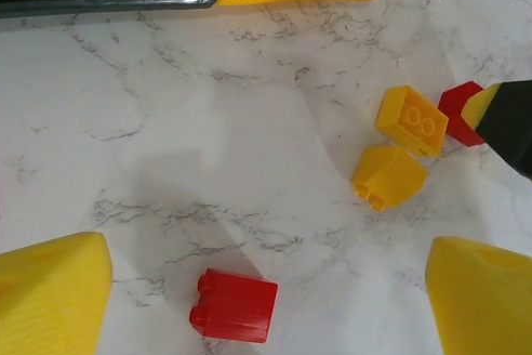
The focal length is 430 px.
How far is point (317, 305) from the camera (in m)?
0.265
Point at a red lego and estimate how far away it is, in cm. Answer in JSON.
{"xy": [234, 310], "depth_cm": 22.0}
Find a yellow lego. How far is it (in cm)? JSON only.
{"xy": [409, 118], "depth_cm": 29.2}
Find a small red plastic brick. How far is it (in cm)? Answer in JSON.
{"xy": [452, 102], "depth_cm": 33.0}
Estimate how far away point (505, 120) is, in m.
0.262
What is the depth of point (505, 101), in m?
0.266
